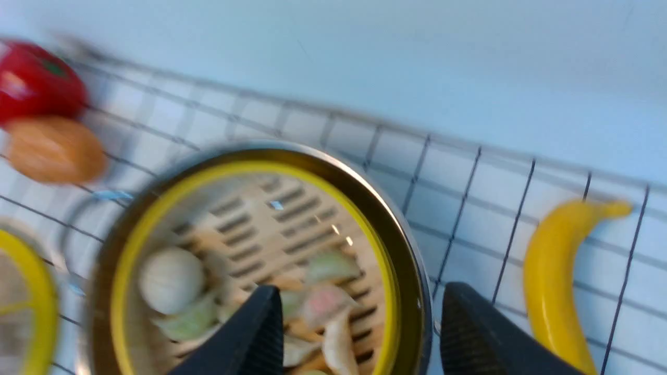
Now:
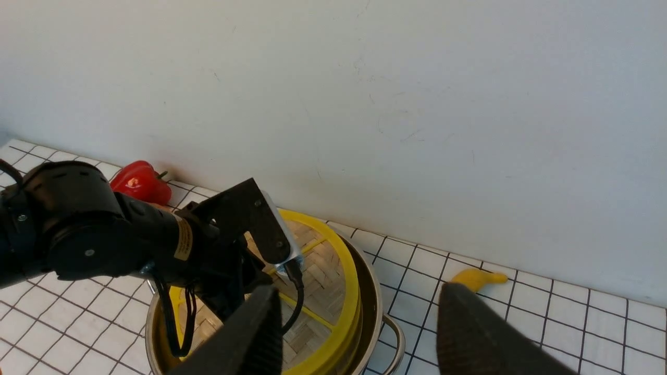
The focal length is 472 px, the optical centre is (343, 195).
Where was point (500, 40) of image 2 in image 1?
out of view
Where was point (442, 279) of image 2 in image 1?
[522, 216]
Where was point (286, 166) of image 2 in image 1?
[251, 44]
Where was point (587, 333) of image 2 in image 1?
out of view
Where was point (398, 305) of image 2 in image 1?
[454, 265]
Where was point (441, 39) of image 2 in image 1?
out of view
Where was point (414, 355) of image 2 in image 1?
hidden
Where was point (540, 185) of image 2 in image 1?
out of view
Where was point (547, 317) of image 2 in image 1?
out of view
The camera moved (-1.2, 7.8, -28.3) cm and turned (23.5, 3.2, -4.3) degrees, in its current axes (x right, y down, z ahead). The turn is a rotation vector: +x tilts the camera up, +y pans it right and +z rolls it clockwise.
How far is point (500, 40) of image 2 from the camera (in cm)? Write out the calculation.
Match in image 1: out of view, so can't triangulate
Depth by eye ≈ 45.1 cm
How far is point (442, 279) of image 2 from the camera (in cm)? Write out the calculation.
Match in image 1: (522, 216)
Lens distortion: small
With the camera's turn undone = (522, 216) rotated by (-23.5, -3.2, 4.3) degrees = (501, 437)
Parallax in y = 437 − 279 = 158 px
Pixels from centre = 437 − 195 = 242 px
Depth = (focal length × move down − pixels from centre × move ahead) ÷ parallax = (472 × 7.8 − 242 × (-28.3)) ÷ 158 = (3681.6 − (-6848.6)) ÷ 158 = 10530.2 ÷ 158 = 66.6 cm
